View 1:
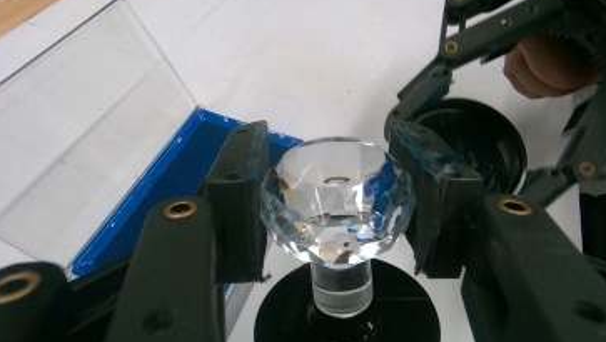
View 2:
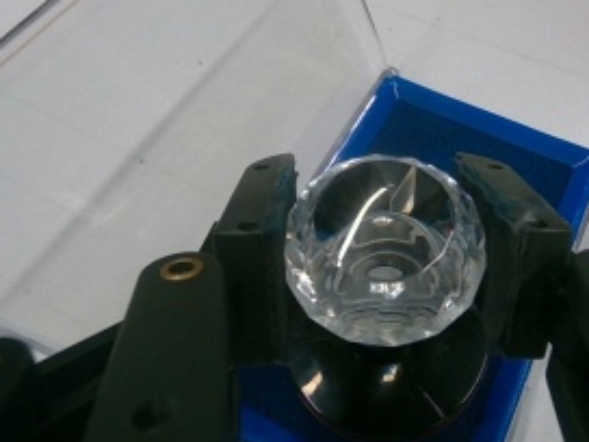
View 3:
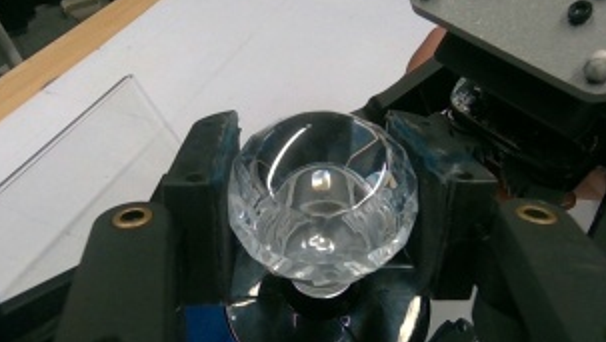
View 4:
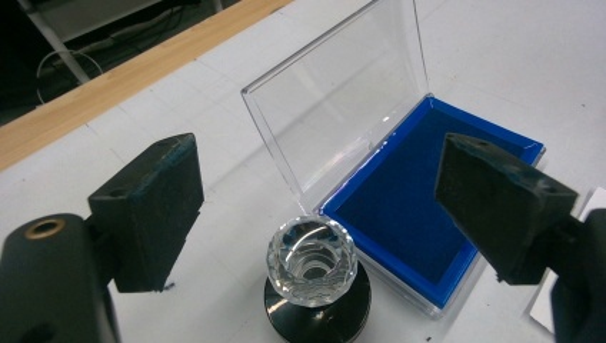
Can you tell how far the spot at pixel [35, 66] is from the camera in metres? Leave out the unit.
1.285
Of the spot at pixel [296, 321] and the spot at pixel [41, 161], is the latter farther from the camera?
yep
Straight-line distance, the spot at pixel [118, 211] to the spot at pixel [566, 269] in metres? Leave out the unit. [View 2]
0.153
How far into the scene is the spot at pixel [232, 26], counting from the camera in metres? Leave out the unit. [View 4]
0.390
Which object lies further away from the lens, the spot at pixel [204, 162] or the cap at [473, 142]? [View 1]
spot at pixel [204, 162]
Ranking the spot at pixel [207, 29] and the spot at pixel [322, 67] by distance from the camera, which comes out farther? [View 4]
spot at pixel [207, 29]
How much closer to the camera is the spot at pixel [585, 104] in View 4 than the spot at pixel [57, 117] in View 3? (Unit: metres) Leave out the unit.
0.142
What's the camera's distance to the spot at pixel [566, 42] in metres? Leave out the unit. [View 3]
0.093
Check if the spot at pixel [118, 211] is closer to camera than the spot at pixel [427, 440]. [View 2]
nope
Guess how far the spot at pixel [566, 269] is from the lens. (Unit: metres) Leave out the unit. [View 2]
0.075
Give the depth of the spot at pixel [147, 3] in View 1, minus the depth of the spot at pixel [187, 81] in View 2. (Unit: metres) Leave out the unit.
0.169
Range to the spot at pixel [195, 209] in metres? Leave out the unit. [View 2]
0.177
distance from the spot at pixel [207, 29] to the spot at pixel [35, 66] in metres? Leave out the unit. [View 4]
1.363
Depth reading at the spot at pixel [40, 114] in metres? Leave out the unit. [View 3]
0.384
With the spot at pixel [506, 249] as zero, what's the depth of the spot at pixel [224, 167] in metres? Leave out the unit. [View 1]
0.021
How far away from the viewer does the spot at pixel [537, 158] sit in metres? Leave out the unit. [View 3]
0.137
